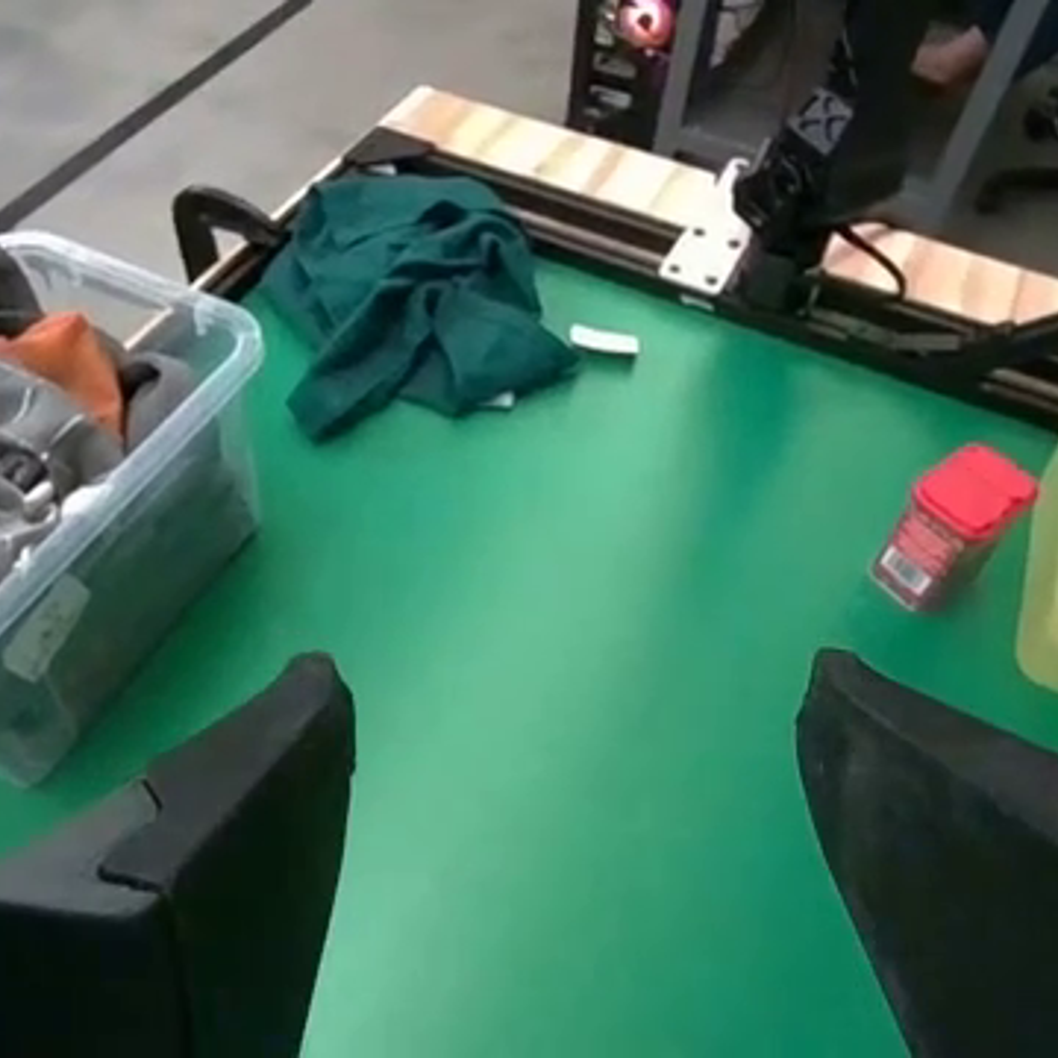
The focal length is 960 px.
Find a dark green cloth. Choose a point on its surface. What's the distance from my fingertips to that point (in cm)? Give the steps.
Where the fingertips would meet: at (573, 704), depth ~ 11.0 cm
Dark green cloth: at (401, 274), depth ~ 68.6 cm
Ahead = object depth - fingertip depth = 68.6 - 11.0 = 57.6 cm
Right of the fingertips ~ -7.1 cm
Down from the fingertips ~ -20.9 cm
Distance = sqrt(ahead**2 + right**2 + down**2) = sqrt(57.6**2 + (-7.1)**2 + (-20.9)**2) = 61.7 cm
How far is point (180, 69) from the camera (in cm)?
261.1
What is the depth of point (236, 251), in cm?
73.9
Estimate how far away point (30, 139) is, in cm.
237.1
